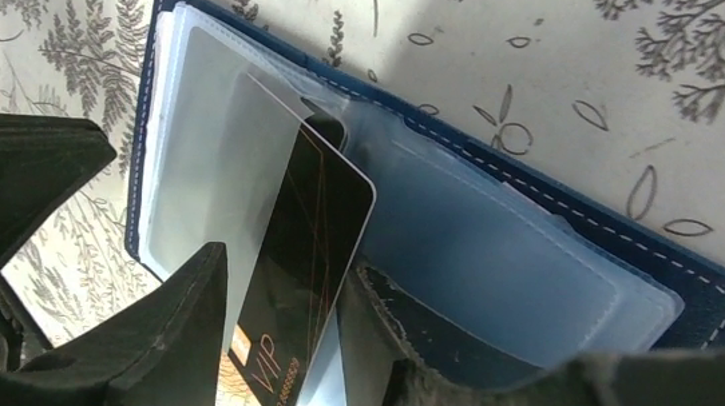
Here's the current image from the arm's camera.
Question: In the horizontal range covered by the dark credit card seen at column 323, row 206 and the wallet, is the dark credit card seen at column 323, row 206 at the right or left end?
Answer: Left

Question: If a card slides sideways across the lens and the wallet is still visible after the dark credit card seen at column 323, row 206 is hidden, which side did the card come from, right or left?
Answer: Left

